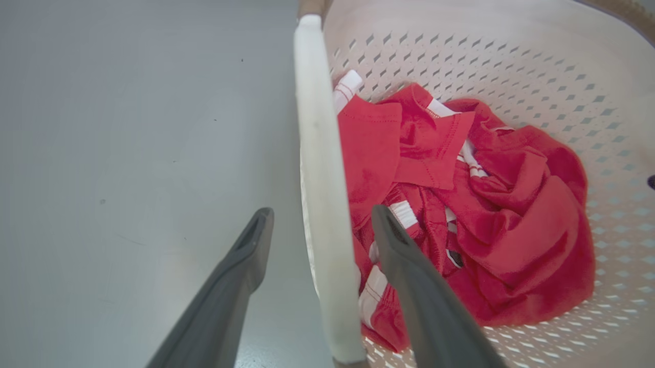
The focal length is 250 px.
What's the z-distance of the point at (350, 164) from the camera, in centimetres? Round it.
19 centimetres
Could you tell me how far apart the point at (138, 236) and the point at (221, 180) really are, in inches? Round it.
3 inches
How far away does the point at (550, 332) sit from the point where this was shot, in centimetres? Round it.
17 centimetres
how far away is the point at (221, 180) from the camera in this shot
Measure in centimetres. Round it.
22 centimetres
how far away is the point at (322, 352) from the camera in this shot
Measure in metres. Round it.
0.20 metres
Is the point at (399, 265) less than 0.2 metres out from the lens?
yes
